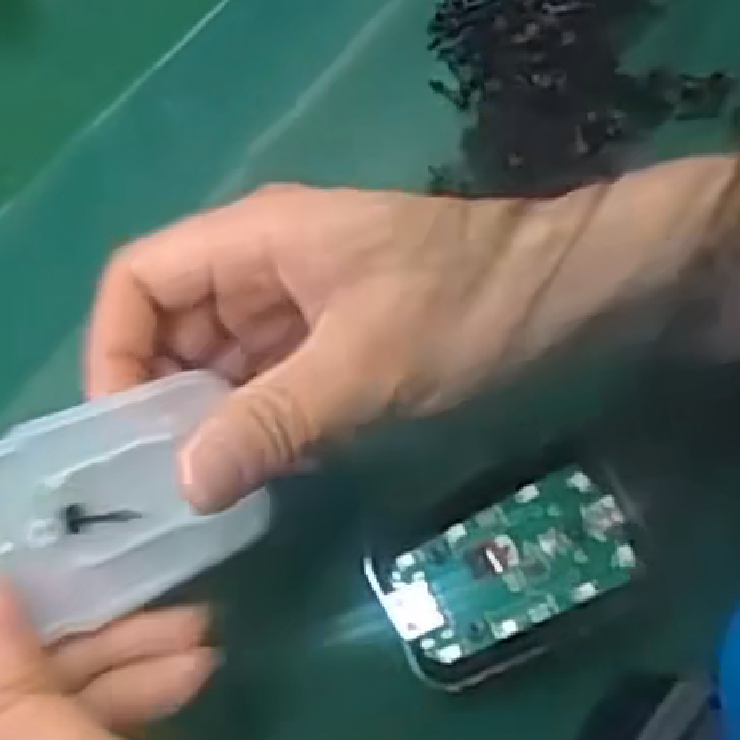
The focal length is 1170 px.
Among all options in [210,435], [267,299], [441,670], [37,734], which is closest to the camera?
[37,734]

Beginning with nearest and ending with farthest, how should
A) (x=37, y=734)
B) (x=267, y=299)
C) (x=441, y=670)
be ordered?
1. (x=37, y=734)
2. (x=267, y=299)
3. (x=441, y=670)

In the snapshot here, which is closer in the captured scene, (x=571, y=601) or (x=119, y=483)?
(x=119, y=483)

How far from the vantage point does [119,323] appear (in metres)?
0.277

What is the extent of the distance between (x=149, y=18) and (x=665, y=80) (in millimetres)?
205

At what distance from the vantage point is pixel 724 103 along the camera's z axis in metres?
0.449

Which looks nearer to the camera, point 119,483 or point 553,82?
point 119,483

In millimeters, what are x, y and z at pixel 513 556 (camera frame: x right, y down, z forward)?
(37, 47, 322)

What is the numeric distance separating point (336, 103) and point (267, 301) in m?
0.160

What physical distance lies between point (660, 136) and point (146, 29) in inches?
8.02

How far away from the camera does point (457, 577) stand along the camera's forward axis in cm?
32.3

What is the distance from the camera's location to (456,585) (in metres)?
0.322

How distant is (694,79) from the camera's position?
452 mm

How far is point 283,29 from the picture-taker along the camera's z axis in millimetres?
441

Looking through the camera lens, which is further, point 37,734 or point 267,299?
point 267,299

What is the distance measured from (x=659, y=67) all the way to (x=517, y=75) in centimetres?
6.0

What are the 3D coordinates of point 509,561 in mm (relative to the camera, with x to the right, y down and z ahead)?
(36, 49, 322)

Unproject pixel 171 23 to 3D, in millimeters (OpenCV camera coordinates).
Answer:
(-79, -139, 451)

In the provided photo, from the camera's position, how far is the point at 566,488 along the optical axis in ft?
1.080

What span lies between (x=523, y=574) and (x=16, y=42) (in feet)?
0.895

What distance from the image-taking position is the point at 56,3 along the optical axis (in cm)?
43.9

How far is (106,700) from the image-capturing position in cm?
25.9
